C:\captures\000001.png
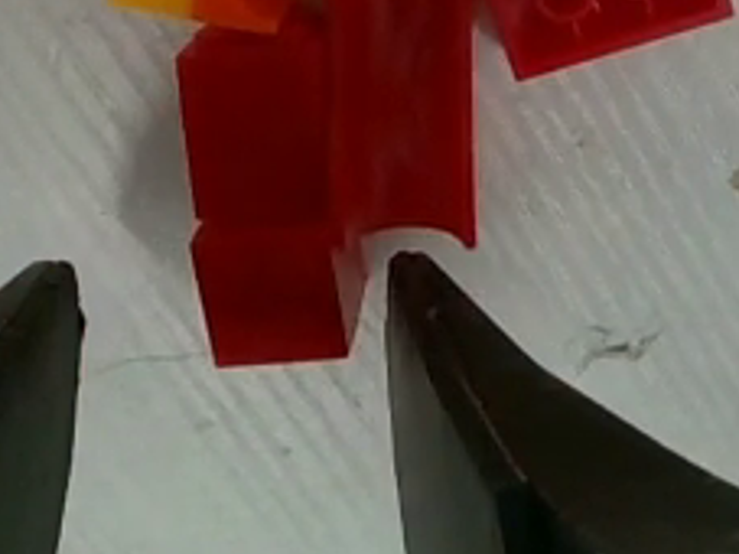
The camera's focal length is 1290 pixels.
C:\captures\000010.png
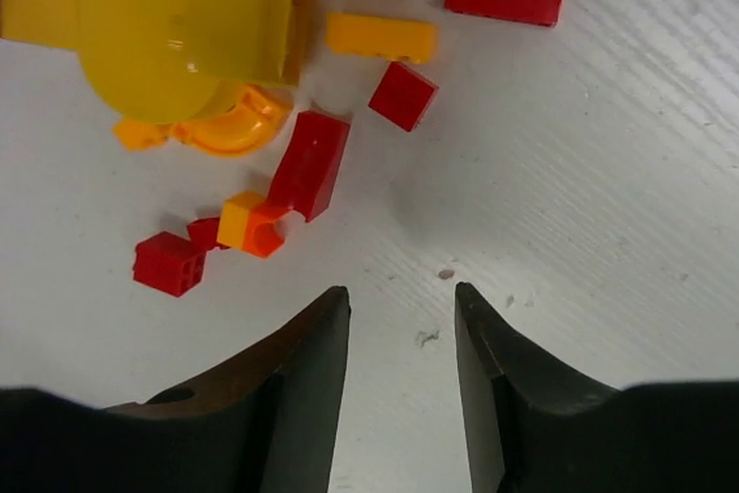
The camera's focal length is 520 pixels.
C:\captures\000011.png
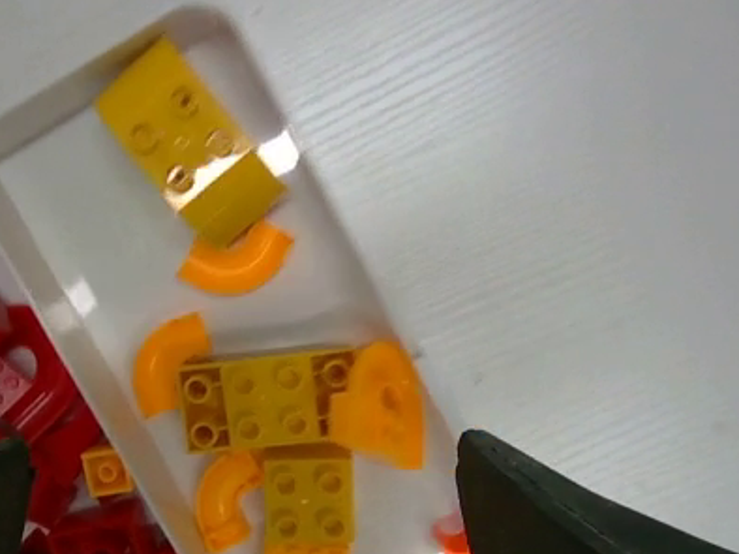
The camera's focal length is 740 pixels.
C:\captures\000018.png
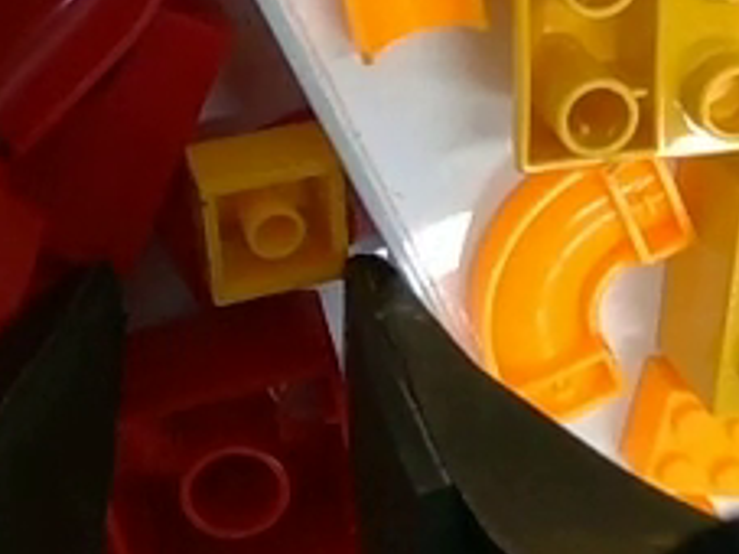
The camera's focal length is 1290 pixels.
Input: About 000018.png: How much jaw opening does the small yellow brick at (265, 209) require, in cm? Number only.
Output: 1.8
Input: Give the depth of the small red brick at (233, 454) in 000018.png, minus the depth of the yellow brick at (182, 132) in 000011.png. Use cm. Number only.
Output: -6.7
